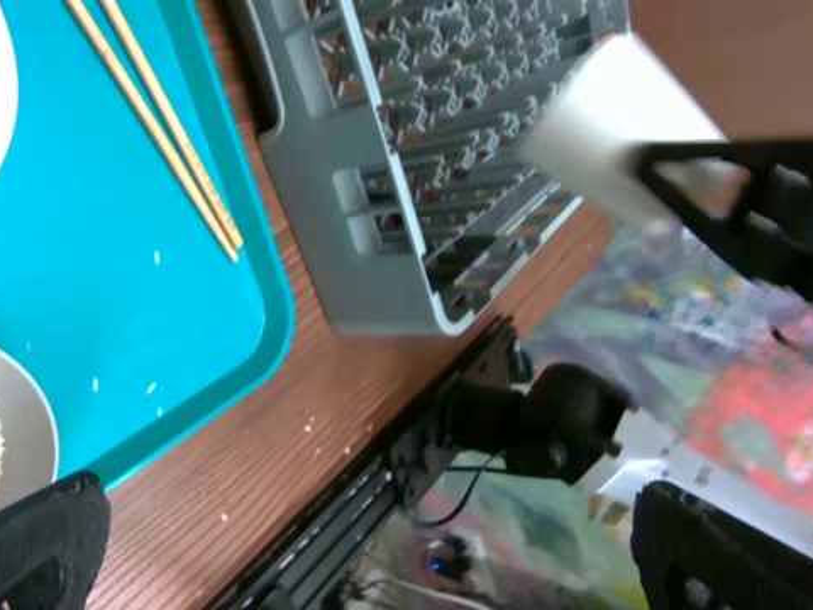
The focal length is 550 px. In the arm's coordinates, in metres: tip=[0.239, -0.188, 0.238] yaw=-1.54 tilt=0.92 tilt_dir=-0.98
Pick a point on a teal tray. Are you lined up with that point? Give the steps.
Teal tray: at (78, 271)
Where the gripper would land, going straight down: (3, 371)
Error right in the picture ≈ 0.042 m
Error up in the picture ≈ 0.046 m
Picture right, in the arm's axes = (cos(yaw), sin(yaw)) = (cos(-1.54), sin(-1.54)) = (0.031, -1.000)
Picture up, in the arm's axes = (-sin(yaw), cos(yaw)) = (1.000, 0.031)
Move = error right · picture right + error up · picture up = 0.042 · (0.031, -1.000) + 0.046 · (1.000, 0.031) = (0.047, -0.041) m
Target = tip + move = (0.239, -0.188) + (0.047, -0.041) = (0.286, -0.229) m
Length of the move = √(0.047² + (-0.041)²) = 0.062 m
Lined up (within 0.02 m)? 0.062 ≥ 0.02, so no
